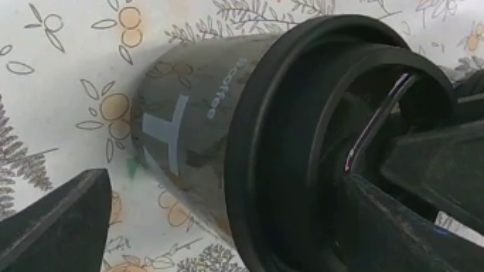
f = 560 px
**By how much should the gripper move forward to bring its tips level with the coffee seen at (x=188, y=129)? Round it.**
It's 0.03 m.

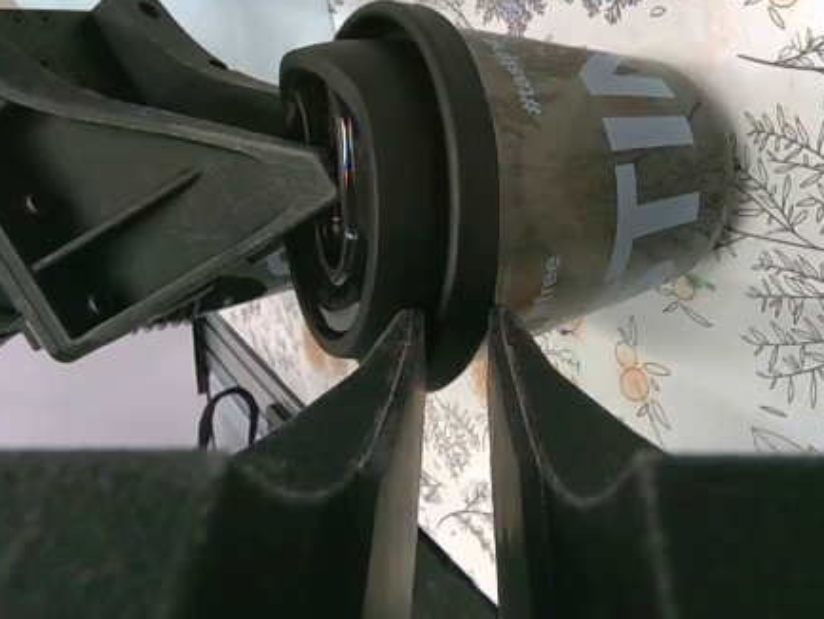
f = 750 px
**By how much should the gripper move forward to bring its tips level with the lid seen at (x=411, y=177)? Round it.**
It's 0.02 m.

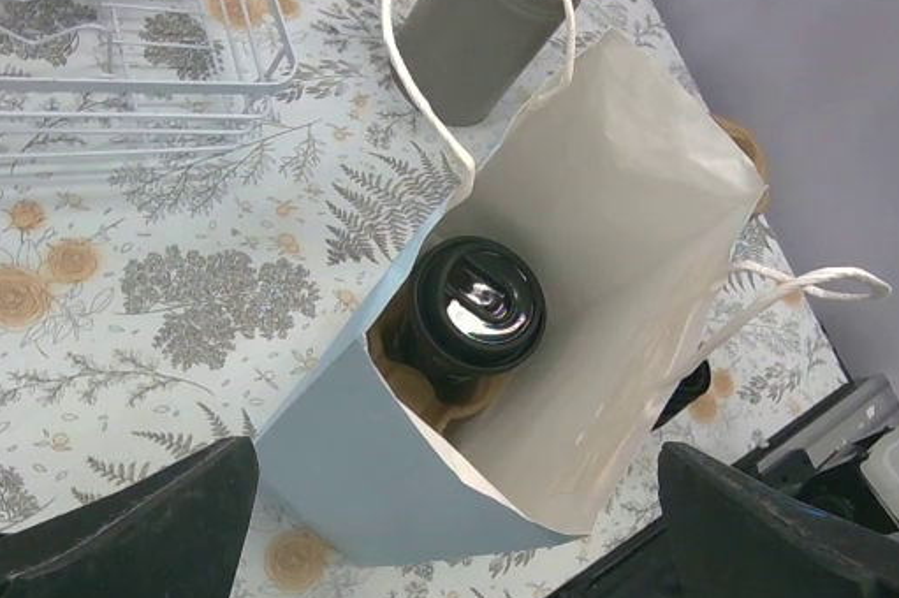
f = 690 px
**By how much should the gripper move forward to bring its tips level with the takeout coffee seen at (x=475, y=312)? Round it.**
It's 0.21 m.

